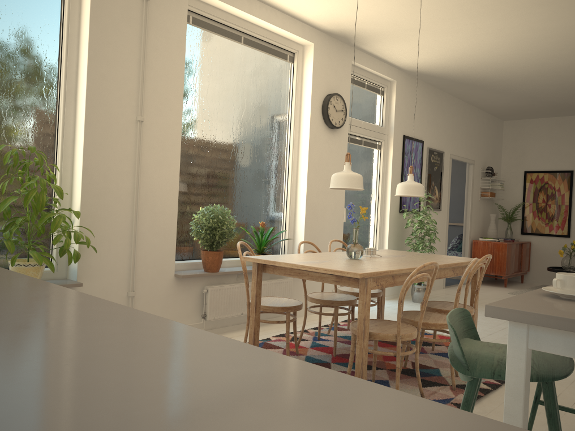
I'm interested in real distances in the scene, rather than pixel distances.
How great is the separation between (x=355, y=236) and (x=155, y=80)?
6.06ft

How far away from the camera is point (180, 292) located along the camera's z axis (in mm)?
3933

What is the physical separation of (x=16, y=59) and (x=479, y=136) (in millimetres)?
7186

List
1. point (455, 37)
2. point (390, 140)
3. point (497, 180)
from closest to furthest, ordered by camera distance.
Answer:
point (455, 37) < point (390, 140) < point (497, 180)

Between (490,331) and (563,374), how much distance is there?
369 cm

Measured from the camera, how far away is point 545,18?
4.48 metres

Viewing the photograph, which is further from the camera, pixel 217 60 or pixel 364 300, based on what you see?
pixel 217 60

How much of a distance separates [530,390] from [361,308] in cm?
139

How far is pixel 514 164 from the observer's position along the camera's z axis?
9075 mm

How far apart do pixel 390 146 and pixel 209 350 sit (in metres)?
6.05

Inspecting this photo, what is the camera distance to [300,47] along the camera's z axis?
5.08m

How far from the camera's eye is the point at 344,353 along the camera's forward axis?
12.4ft

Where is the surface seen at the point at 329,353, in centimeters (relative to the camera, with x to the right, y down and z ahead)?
(32, 103, 377)

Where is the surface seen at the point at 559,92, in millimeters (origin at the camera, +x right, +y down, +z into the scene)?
(3797, -1719, 7001)

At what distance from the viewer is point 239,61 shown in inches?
178

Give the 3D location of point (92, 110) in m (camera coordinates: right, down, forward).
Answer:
(-1.29, -0.70, 3.33)

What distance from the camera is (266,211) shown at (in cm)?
487

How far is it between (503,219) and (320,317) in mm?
6086

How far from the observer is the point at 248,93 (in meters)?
4.62

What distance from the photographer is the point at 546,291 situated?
151 centimetres

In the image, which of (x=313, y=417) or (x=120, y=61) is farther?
(x=120, y=61)

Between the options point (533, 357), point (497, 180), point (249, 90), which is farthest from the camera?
point (497, 180)

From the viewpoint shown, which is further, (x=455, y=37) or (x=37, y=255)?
(x=455, y=37)
